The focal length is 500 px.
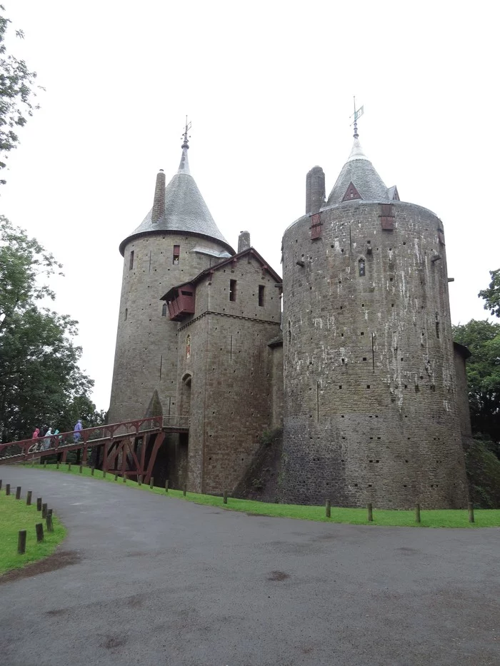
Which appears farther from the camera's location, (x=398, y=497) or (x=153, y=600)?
(x=398, y=497)

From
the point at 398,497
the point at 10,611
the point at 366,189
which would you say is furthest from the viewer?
the point at 366,189

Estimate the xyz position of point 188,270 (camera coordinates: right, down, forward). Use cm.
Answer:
(-417, -420, 3409)

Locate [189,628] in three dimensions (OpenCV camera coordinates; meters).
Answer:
(-0.72, 3.53, 6.04)

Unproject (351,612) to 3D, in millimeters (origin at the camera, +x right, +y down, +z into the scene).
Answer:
(1318, 3641, 6582)

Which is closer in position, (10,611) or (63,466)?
(10,611)

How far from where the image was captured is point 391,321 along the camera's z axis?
20.3m

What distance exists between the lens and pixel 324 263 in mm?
21875

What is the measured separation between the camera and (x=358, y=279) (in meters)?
21.0

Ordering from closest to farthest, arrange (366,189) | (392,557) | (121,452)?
(392,557) < (366,189) < (121,452)

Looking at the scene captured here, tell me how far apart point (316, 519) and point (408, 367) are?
8.21 m

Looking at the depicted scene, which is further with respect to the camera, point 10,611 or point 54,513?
point 54,513

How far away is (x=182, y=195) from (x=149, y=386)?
14389 mm

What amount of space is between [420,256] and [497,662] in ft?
58.4

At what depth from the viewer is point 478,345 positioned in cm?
3247

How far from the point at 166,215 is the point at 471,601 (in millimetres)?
32249

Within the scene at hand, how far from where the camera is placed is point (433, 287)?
2127 centimetres

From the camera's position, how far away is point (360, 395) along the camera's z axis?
19766 mm

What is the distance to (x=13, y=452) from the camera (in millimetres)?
26578

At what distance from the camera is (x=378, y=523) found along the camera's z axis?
13.6m

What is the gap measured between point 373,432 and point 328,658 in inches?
569

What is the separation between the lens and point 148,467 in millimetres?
28188

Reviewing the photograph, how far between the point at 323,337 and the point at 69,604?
15692 mm
